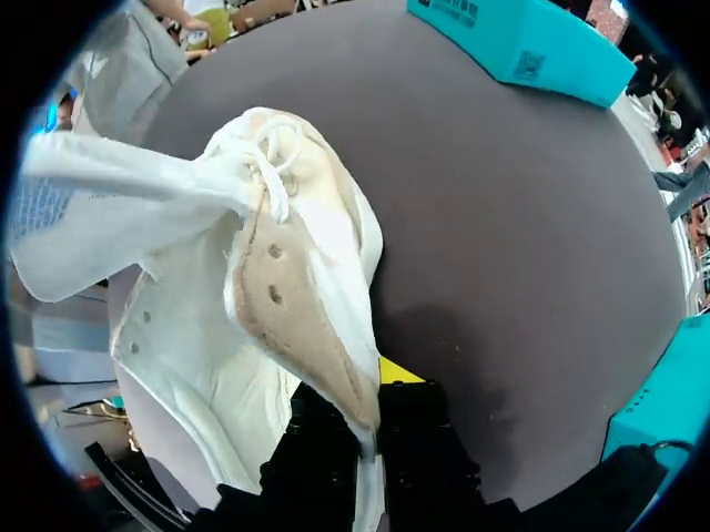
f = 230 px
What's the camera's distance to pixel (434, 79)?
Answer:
7.5 in
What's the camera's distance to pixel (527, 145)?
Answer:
6.5 in
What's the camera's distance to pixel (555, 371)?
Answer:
5.1 in
